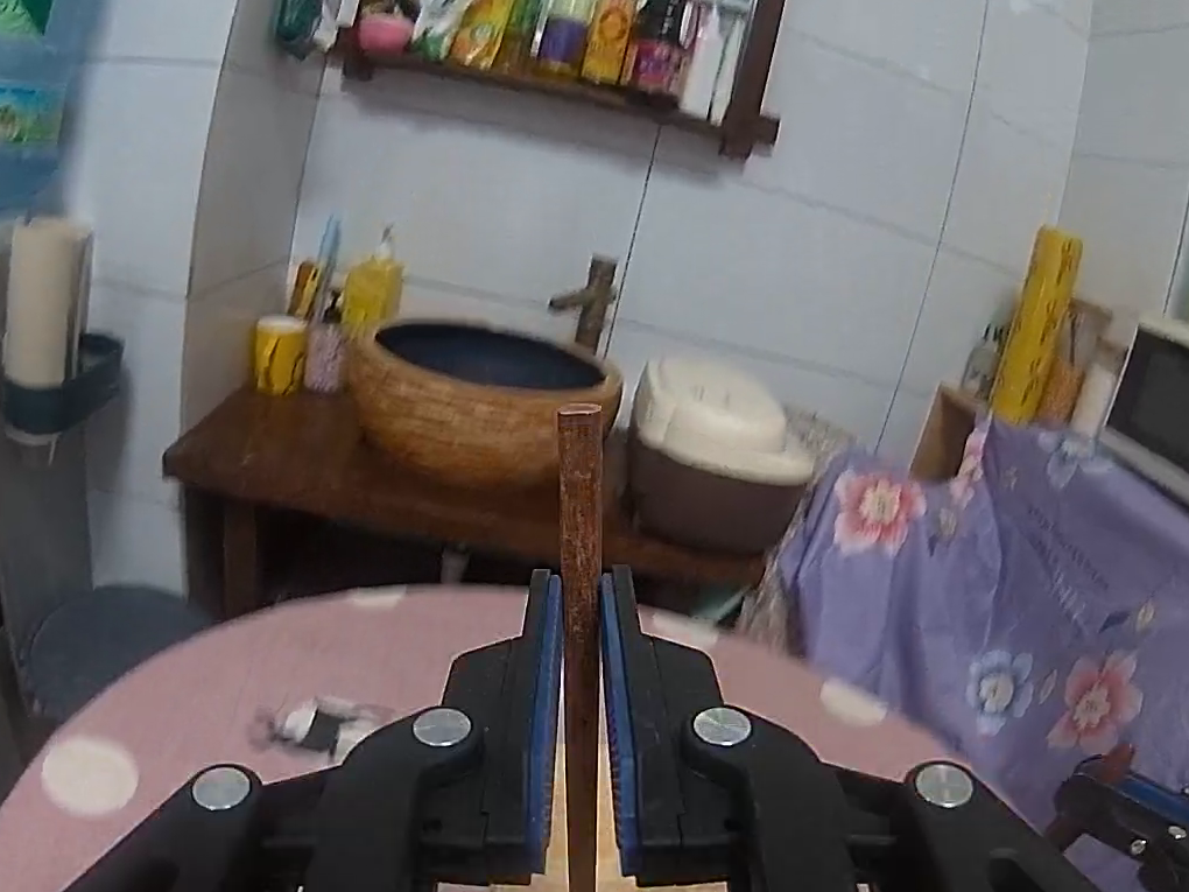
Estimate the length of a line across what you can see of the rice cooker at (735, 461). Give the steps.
Actual size ≈ 23.0 cm
Edge pixels: (631, 436), (809, 480)
Size in pixels = √((809 − 631)² + (480 − 436)²) = 183 px
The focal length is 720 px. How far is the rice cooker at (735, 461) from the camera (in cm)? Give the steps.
Distance = focal length × actual size ÷ size in pixels = 720 × 23.0 ÷ 183 = 90.5 cm
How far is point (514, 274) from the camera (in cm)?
124.0
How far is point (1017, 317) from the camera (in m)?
1.147
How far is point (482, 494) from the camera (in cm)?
90.5
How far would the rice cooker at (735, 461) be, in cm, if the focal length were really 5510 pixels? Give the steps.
Distance = focal length × actual size ÷ size in pixels = 5510 × 23.0 ÷ 183 = 692.5 cm
